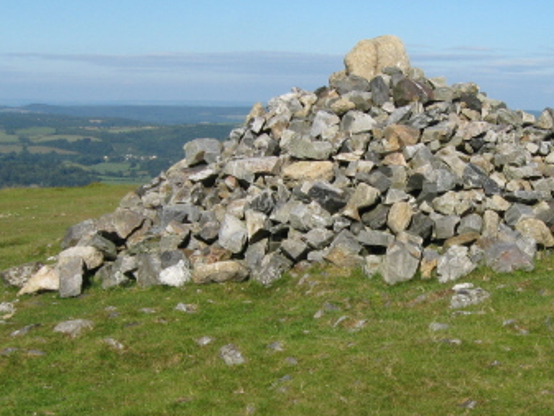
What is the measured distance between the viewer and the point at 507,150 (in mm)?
25677

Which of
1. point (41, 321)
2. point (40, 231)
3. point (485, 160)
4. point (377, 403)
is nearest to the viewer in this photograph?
point (377, 403)

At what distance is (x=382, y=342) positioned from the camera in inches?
656

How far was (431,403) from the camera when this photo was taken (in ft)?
44.6

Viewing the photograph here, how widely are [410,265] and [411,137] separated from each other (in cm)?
711

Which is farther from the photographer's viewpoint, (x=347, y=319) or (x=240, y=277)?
(x=240, y=277)

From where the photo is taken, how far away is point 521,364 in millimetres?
14475

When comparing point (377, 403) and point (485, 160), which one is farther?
point (485, 160)

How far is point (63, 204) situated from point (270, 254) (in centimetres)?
3179

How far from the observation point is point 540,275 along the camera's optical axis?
20.1 m

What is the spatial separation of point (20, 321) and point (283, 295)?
7651 mm

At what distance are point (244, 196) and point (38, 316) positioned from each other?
822 centimetres

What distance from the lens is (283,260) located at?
23.1 m

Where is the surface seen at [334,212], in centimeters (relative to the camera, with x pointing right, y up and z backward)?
(205, -17, -2432)

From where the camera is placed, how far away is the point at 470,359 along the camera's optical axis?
15137 millimetres

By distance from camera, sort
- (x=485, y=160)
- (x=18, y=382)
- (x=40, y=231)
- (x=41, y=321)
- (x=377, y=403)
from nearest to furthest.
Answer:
(x=377, y=403)
(x=18, y=382)
(x=41, y=321)
(x=485, y=160)
(x=40, y=231)

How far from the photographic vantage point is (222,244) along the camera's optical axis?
24.1 meters

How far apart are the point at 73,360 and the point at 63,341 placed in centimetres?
135

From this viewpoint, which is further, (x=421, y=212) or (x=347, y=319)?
(x=421, y=212)

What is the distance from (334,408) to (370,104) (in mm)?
18282

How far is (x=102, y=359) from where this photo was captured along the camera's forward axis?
59.0ft

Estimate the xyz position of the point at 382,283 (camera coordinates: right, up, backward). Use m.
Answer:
(3.26, -2.34, -21.20)

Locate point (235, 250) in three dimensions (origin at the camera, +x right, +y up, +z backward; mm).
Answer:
(-1311, -1433, -23809)
